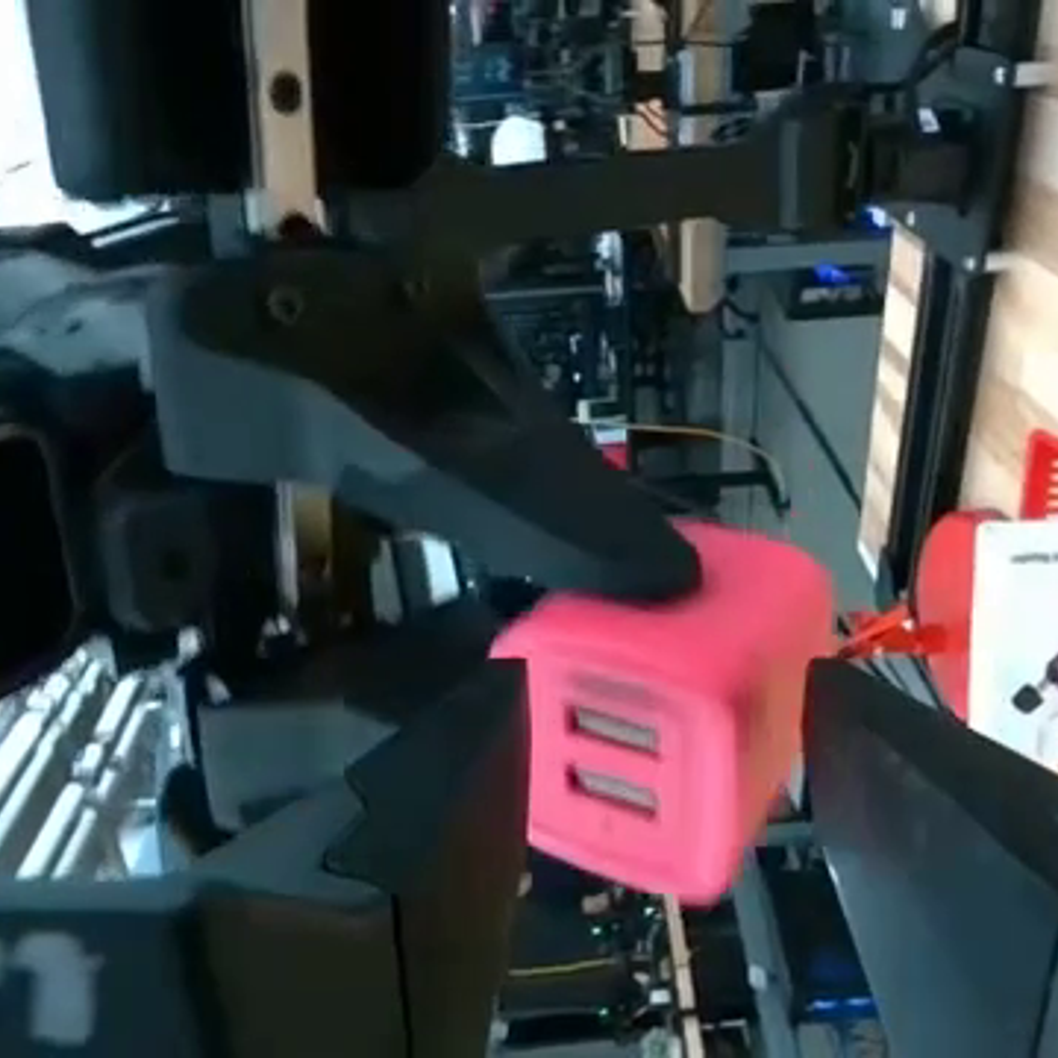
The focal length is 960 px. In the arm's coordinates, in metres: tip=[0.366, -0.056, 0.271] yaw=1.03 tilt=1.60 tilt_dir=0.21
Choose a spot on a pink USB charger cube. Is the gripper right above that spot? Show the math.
Pink USB charger cube: at (659, 680)
Where the gripper would land: (672, 704)
Offset right in the picture ≈ -0.004 m
Offset up in the picture ≈ -0.001 m
Picture right, in the arm's axes = (cos(yaw), sin(yaw)) = (cos(1.03), sin(1.03)) = (0.515, 0.857)
Picture up, in the arm's axes = (-sin(yaw), cos(yaw)) = (-0.857, 0.515)
Move = offset right × picture right + offset up × picture up = -0.004 × (0.515, 0.857) + (-0.001) × (-0.857, 0.515) = (-0.001, -0.004) m
New position = tip + move = (0.366, -0.056) + (-0.001, -0.004) = (0.365, -0.060) m
Distance to move = √((-0.001)² + (-0.004)²) = 0.004 m
Lined up (within 0.02 m)? 0.004 < 0.02, so yes
